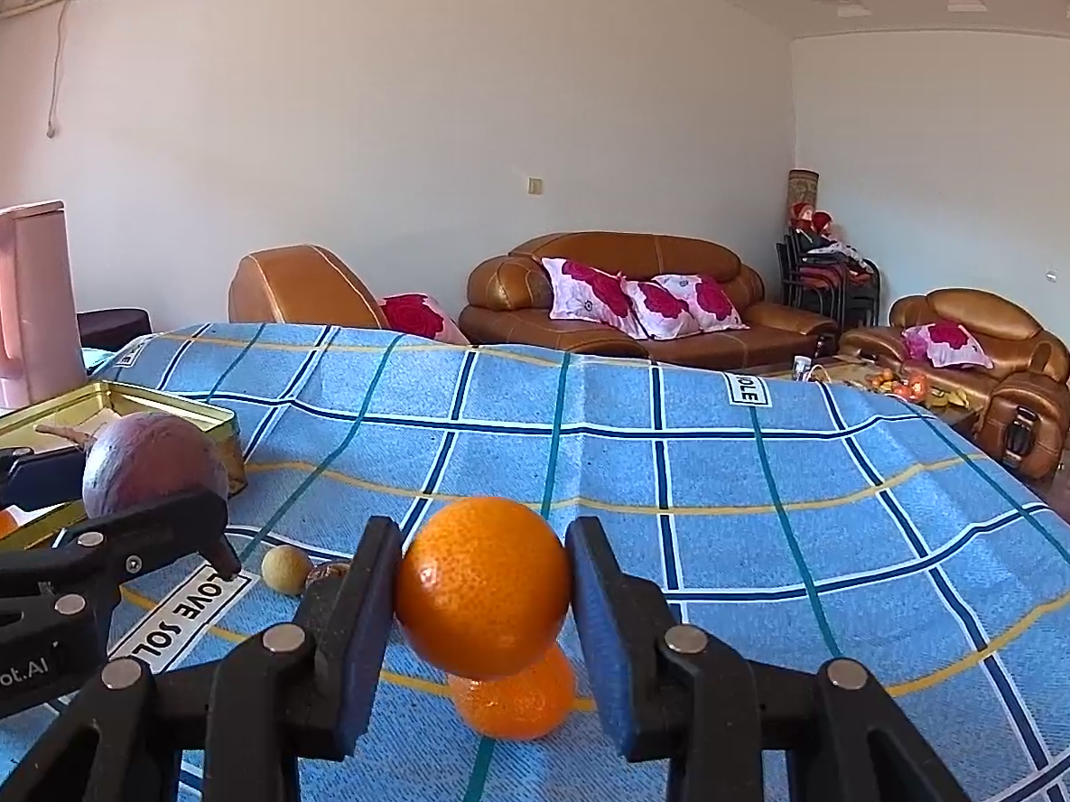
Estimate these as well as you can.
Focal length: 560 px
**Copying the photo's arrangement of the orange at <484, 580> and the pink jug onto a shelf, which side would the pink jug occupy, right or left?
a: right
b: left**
b

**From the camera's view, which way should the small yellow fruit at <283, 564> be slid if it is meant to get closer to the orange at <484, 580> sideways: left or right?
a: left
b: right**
b

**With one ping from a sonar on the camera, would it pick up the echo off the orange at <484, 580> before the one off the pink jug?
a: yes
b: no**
a

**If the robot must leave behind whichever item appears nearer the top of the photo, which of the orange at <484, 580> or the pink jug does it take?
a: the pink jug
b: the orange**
b

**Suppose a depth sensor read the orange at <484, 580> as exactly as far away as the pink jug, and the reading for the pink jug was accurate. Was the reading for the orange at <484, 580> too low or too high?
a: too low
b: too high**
b

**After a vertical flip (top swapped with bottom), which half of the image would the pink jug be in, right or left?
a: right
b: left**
b

